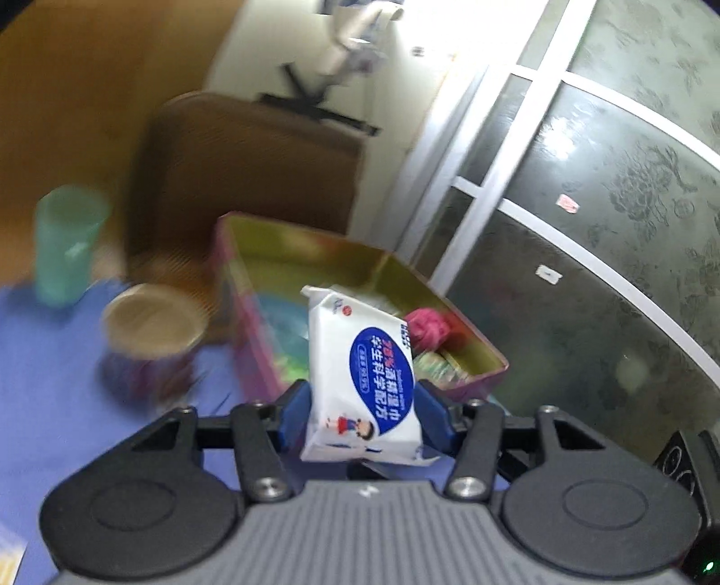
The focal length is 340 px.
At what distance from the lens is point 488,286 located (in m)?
0.54

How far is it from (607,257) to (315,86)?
0.49m

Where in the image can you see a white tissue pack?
(362,365)

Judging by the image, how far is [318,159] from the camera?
18.04 inches

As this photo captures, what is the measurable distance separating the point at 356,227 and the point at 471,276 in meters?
0.25

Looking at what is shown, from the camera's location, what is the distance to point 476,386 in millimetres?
340

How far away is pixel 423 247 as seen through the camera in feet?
2.19

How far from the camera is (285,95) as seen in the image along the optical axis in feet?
1.26

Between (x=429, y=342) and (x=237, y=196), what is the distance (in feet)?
1.05

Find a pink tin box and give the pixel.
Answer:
(252,324)

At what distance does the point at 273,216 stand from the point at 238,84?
20.3 centimetres

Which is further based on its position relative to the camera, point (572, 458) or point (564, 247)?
point (564, 247)

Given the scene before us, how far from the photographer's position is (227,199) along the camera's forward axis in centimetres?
39.6

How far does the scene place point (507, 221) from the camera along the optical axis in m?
0.51

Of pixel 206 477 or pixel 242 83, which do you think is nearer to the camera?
pixel 206 477

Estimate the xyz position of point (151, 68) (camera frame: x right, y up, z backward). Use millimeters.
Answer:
(-247, 274, -244)

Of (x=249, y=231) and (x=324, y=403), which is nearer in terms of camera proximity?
(x=324, y=403)

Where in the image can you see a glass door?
(608,225)

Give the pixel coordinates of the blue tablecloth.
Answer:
(54, 383)

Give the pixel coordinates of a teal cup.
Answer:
(68, 243)

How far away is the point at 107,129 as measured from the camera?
25.4 centimetres

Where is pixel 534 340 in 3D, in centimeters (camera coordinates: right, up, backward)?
(26.5, -5.1, -48.7)

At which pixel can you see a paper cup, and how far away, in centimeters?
[151,338], 21.1 centimeters
